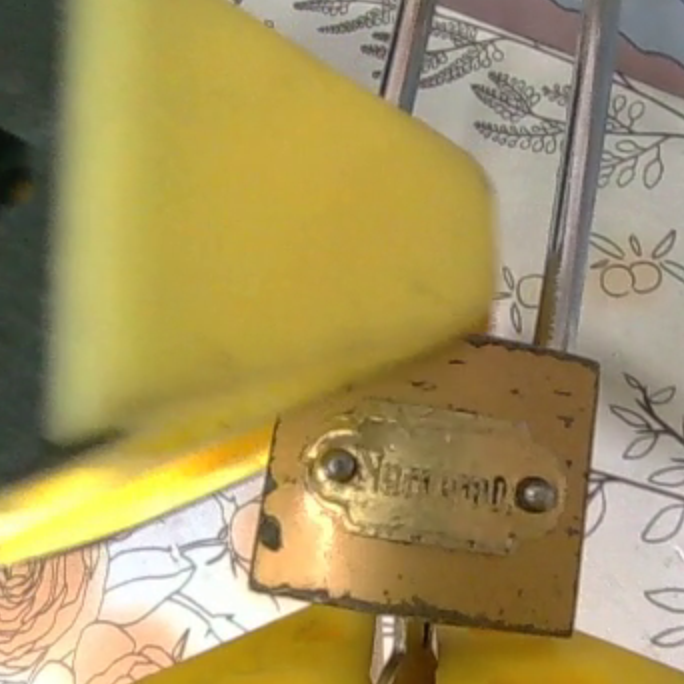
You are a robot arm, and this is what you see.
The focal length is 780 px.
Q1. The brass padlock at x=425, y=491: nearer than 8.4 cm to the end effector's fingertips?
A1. yep

